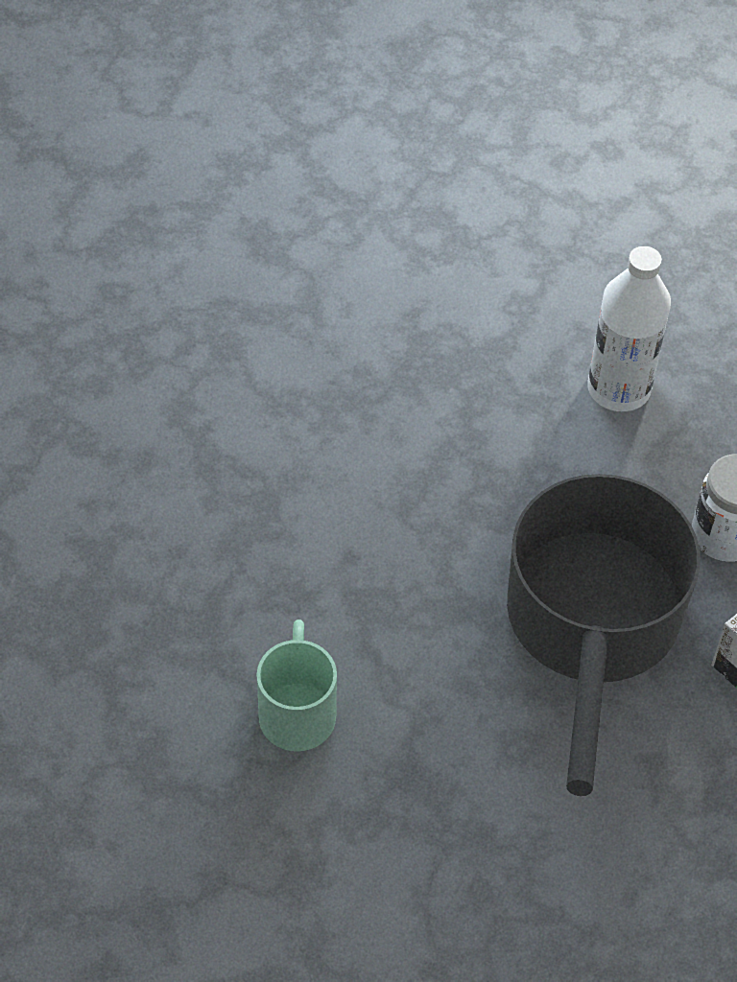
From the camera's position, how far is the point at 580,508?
6.301ft

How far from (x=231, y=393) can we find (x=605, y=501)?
39.9cm

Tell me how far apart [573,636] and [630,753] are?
120 mm

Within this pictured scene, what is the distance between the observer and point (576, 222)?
2188 mm

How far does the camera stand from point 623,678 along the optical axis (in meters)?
1.866

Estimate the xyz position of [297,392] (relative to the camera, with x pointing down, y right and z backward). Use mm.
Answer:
(-99, -71, -2048)

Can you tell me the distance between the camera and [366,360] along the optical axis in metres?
2.074

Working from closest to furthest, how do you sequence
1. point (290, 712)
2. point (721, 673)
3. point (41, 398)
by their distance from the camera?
1. point (290, 712)
2. point (721, 673)
3. point (41, 398)

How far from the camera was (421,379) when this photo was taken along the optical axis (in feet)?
6.764

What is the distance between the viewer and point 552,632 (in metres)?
1.821

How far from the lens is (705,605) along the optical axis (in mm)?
1916

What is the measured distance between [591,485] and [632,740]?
0.240 metres

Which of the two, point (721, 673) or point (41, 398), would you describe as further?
point (41, 398)

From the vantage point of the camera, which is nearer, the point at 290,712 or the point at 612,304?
the point at 290,712

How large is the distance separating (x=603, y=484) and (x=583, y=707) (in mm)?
254

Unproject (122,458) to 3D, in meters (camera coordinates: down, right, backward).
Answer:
(-0.032, -0.242, -1.997)

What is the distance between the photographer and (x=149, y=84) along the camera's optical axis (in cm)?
229.1

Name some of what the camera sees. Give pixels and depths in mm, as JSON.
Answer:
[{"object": "mug", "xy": [297, 693], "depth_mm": 1848}]
